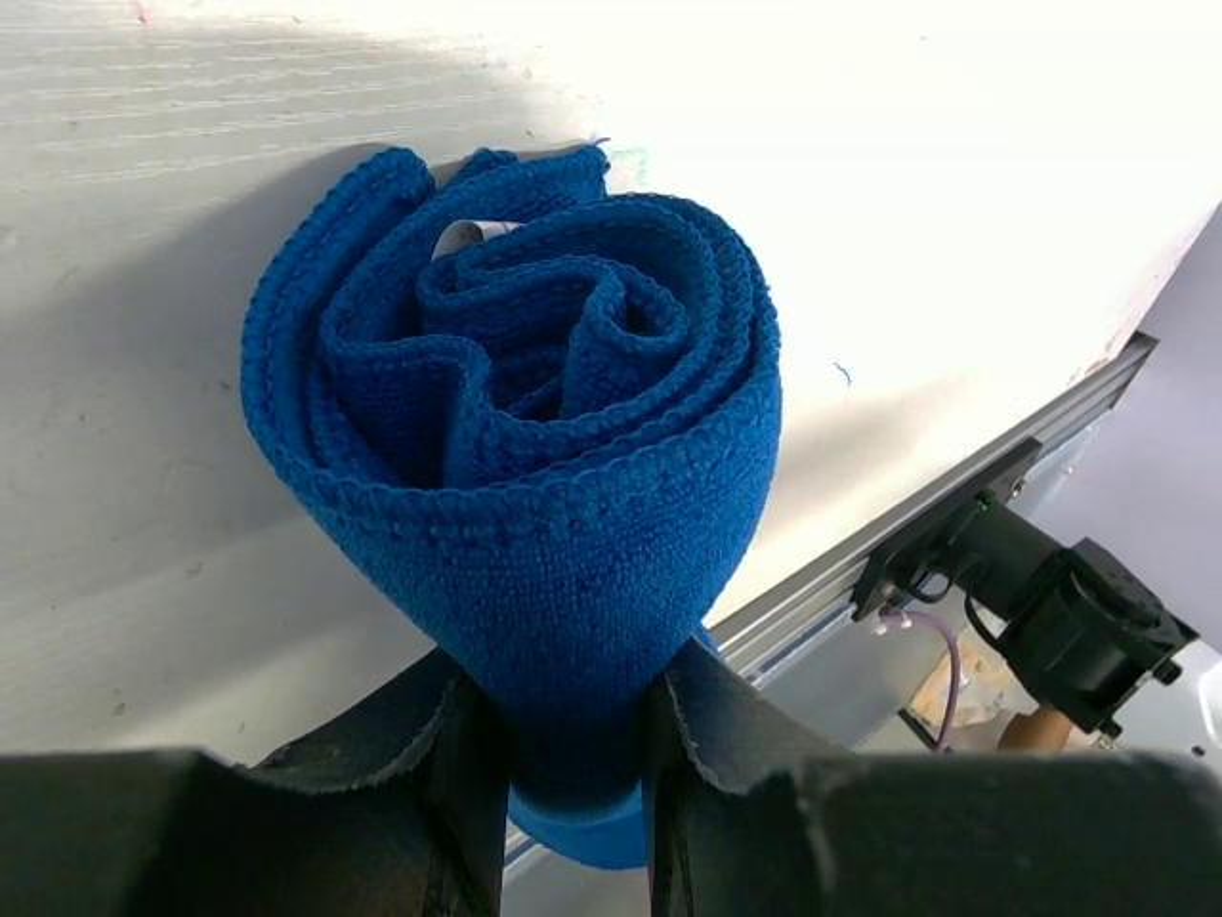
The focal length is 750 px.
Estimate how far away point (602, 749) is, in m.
0.10
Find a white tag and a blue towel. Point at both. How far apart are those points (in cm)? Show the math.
White tag: pixel (464, 234), depth: about 11.6 cm
Blue towel: pixel (409, 371), depth: about 9.0 cm
Gap across the image: about 2.5 cm
Depth gap = 11.6 - 9.0 = 2.6 cm
Distance = sqrt(gap across the image^2 + depth gap^2) = sqrt(2.5^2 + 2.6^2) = 3.6 cm
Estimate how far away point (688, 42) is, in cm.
14.0
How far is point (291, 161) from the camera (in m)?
0.11
